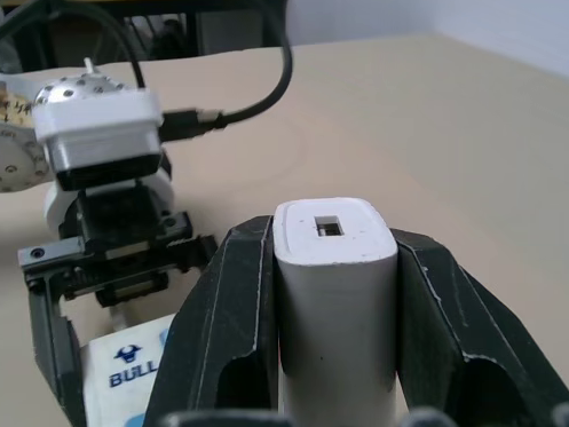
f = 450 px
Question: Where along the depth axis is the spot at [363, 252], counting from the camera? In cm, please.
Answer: Maybe 7.7 centimetres.

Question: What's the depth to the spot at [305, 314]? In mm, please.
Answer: Around 78 millimetres.

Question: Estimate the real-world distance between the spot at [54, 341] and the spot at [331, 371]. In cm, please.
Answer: approx 14.6 centimetres

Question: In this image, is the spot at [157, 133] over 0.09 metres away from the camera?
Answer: yes

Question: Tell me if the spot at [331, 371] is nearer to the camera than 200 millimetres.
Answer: yes

